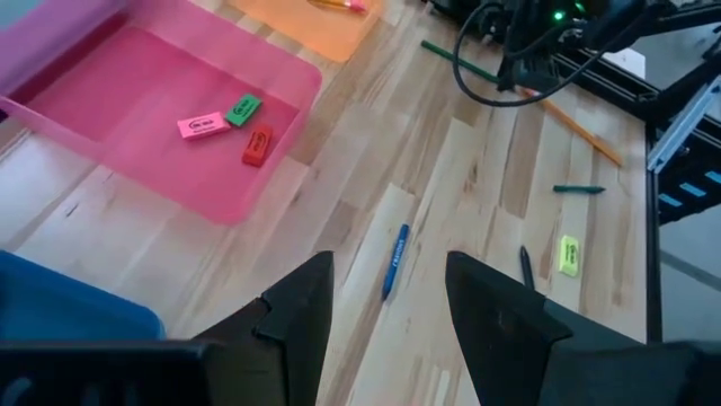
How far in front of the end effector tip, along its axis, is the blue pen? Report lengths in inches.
Looking down the gripper's axis, the fingertips are behind the blue pen by 10.3 inches.

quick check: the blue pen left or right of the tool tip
Aligning the TCP with the blue pen requires a shift to the right.

